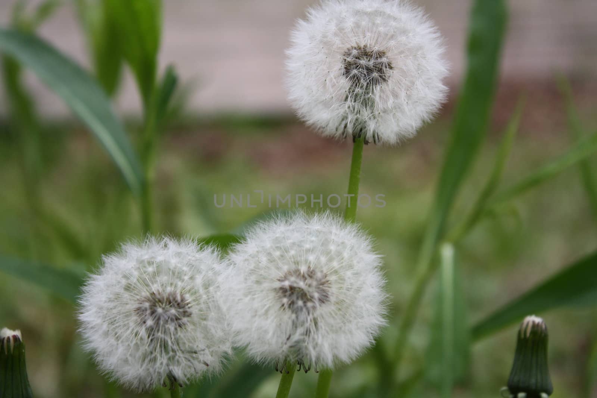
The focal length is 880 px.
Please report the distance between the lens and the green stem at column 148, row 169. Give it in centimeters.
32.0 centimeters.
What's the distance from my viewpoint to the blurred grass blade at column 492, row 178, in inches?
12.5 inches.
